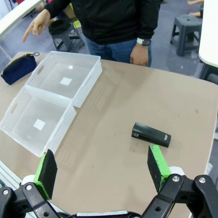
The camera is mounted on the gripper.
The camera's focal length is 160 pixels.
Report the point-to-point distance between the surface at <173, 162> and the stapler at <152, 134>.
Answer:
10.6 cm
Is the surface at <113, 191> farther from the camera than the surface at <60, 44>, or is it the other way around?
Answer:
The surface at <60, 44>
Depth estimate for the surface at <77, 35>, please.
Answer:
215.1 cm
